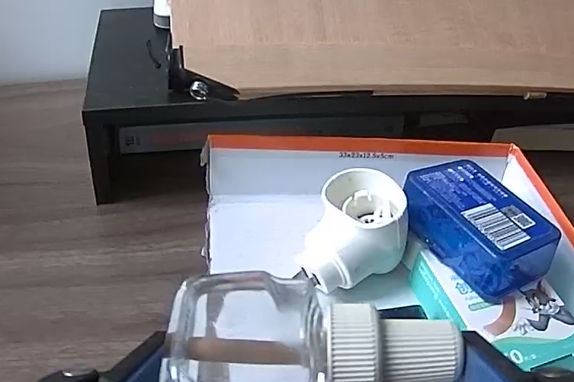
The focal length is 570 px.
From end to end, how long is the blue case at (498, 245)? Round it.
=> around 0.10 meters
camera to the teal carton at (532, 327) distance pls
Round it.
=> around 0.30 meters
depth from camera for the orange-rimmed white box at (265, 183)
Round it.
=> around 0.40 meters
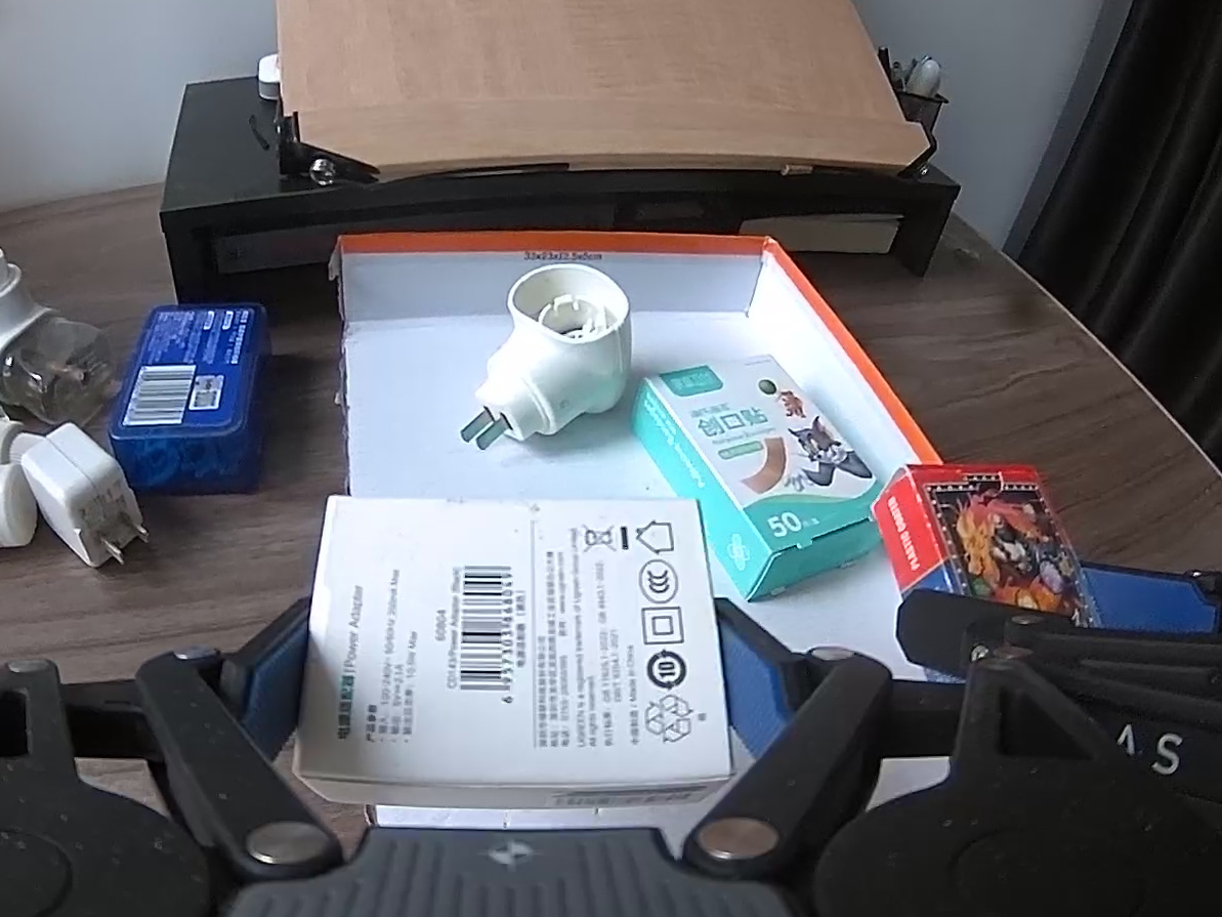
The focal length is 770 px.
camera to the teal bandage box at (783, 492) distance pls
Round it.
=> around 0.28 meters
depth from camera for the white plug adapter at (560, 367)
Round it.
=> around 0.30 meters
